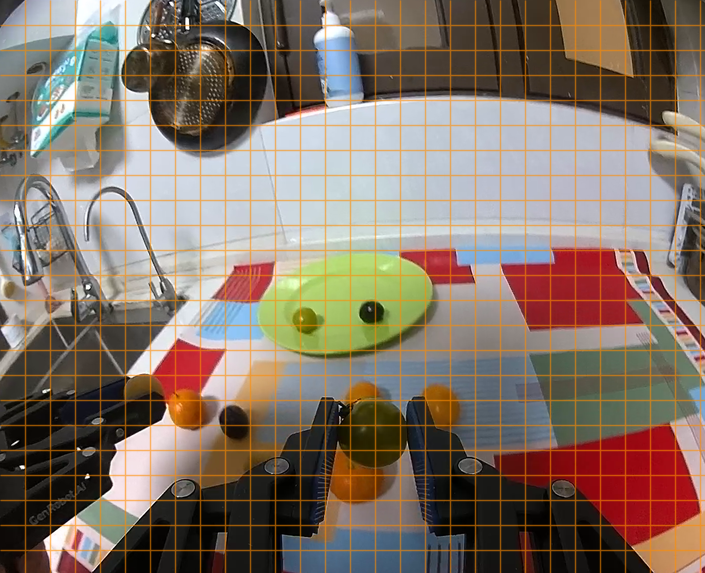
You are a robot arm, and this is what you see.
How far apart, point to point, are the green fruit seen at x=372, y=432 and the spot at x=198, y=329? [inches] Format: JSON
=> {"estimate_in": 14.5}
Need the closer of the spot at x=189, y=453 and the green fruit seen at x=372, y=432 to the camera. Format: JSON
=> {"estimate": "green fruit seen at x=372, y=432"}
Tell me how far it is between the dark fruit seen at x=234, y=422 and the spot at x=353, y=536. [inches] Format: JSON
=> {"estimate_in": 5.4}
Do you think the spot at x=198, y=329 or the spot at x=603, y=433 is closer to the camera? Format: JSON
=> {"estimate": "spot at x=603, y=433"}
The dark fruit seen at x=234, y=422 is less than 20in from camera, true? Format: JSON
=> {"estimate": true}
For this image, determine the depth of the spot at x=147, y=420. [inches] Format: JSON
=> {"estimate_in": 5.2}
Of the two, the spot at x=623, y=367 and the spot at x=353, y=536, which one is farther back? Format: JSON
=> {"estimate": "spot at x=623, y=367"}
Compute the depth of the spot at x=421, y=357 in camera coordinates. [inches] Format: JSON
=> {"estimate_in": 11.8}
